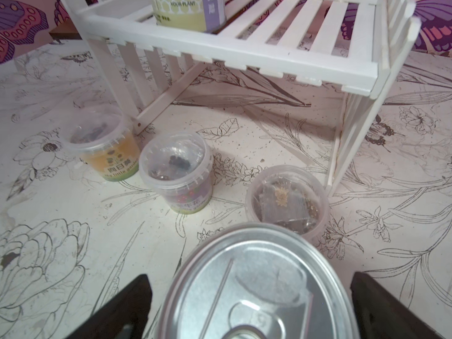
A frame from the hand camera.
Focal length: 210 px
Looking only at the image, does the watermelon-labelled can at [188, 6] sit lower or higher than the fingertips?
Higher.
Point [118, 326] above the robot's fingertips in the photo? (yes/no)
No.
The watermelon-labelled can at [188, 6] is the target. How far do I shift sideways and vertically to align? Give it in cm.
left by 6.0, then up by 12.5
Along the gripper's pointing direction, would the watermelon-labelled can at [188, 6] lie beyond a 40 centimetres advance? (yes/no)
No.
